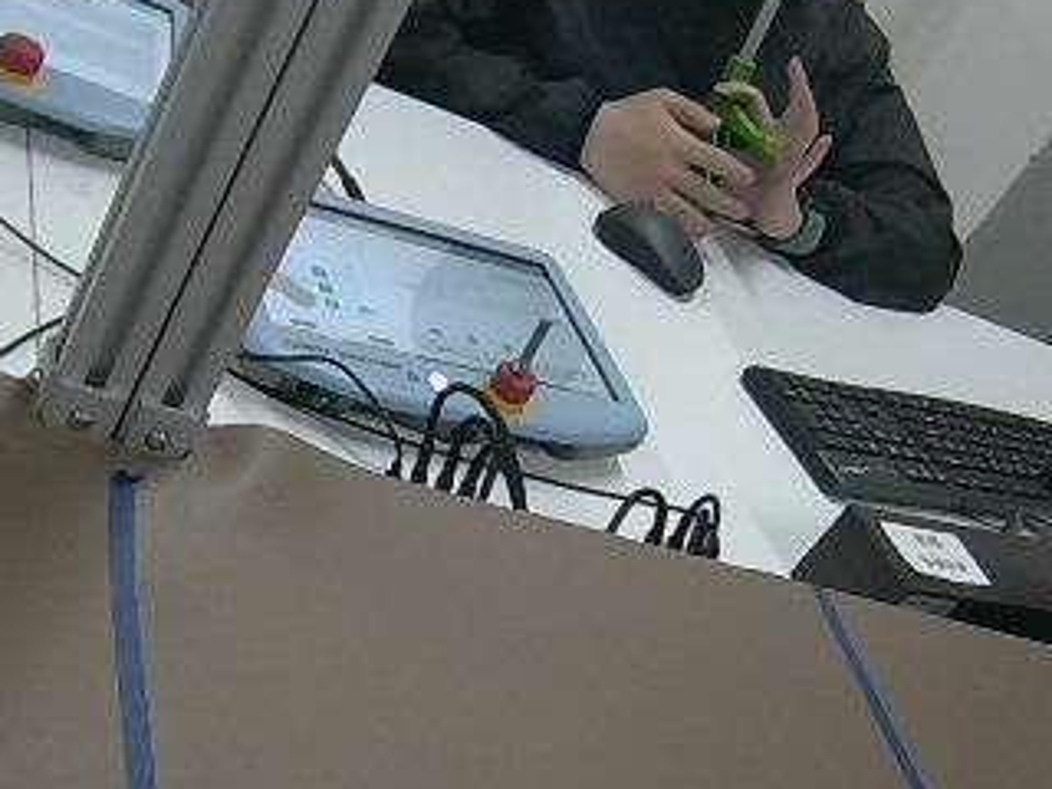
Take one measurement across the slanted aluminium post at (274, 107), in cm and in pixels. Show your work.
True size ≈ 6.4 cm
Edges: (177, 59), (336, 138)
Size in the image = √((336 − 177)² + (138 − 59)²) = 178 px
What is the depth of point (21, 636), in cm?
51.7
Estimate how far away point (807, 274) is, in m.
1.499
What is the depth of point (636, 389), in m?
1.132
